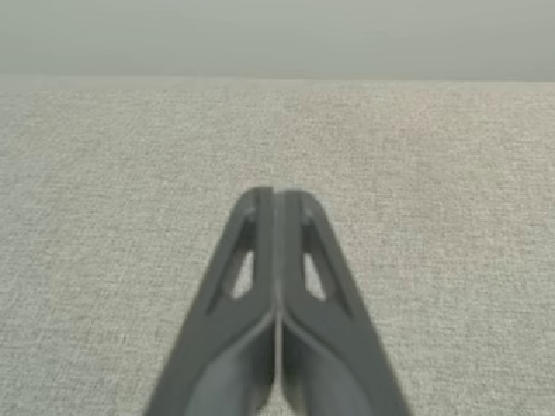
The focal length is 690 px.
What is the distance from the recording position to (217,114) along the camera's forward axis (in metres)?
0.422

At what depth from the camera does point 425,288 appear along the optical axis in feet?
0.963

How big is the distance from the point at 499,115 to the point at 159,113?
20.8 cm

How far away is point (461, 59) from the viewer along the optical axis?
2.134ft

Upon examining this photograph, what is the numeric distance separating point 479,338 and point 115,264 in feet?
0.512

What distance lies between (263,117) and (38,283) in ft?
0.573

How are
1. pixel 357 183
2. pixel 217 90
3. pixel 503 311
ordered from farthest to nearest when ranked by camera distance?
pixel 217 90, pixel 357 183, pixel 503 311

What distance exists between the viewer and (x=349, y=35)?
25.88 inches

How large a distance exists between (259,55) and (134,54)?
0.453ft

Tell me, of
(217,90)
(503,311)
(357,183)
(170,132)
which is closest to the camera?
(503,311)

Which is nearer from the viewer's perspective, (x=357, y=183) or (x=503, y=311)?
(x=503, y=311)

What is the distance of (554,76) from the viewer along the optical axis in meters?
0.644

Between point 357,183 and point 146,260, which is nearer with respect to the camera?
point 146,260

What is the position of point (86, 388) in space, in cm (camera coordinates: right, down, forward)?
(-7.1, 6.6, 25.8)

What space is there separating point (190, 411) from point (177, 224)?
0.263 m

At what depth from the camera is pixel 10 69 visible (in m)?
0.766

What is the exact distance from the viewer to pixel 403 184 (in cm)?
35.2

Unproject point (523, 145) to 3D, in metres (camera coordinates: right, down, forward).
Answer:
(0.136, -0.035, 0.385)

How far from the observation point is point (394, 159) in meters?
0.373

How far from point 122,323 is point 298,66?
457 millimetres

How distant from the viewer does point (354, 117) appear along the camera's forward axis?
0.415 m

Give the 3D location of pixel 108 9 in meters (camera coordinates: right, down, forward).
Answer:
(-0.175, -0.206, 0.692)
